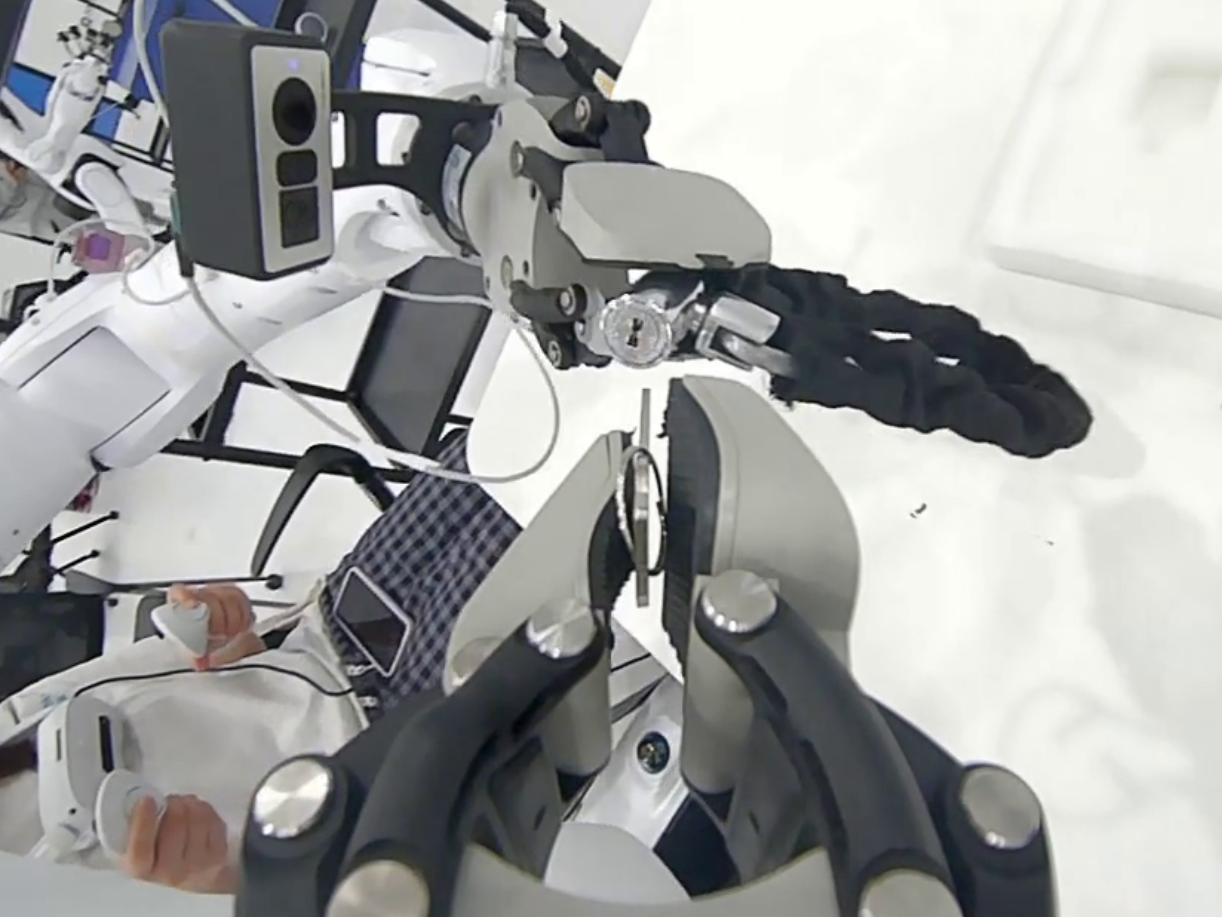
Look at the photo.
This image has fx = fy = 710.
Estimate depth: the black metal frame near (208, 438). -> 1.011 meters
